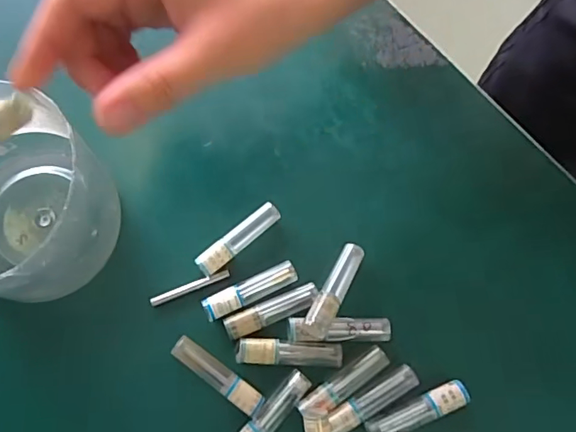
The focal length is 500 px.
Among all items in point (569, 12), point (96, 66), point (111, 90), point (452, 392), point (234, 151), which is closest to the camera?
point (111, 90)

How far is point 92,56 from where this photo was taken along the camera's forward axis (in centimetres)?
20.3

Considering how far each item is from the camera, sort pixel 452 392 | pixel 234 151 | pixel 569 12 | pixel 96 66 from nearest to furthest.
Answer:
pixel 96 66 < pixel 452 392 < pixel 234 151 < pixel 569 12

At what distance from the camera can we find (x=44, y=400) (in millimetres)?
336

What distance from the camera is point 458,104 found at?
344mm

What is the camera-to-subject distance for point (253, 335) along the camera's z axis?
292 mm

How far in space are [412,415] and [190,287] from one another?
142mm

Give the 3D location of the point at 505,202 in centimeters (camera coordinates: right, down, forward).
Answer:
(13.9, -0.9, 34.6)

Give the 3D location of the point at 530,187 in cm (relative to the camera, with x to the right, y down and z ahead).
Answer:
(15.3, -1.9, 34.4)

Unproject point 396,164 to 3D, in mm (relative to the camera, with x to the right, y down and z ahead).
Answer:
(69, -34, 335)

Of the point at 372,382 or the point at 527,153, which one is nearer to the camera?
the point at 372,382

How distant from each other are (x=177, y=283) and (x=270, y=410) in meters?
0.088

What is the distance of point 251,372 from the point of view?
0.957 feet

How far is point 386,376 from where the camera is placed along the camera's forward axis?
0.974ft

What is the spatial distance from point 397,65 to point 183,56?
20.3 centimetres

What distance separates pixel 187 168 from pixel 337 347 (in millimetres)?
140

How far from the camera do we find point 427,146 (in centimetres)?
33.6

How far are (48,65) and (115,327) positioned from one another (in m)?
0.217

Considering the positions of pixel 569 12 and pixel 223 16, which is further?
pixel 569 12

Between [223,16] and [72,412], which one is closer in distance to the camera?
[223,16]

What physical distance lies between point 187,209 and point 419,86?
0.576 feet

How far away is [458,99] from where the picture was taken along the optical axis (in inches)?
13.62

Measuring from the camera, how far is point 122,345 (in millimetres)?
350
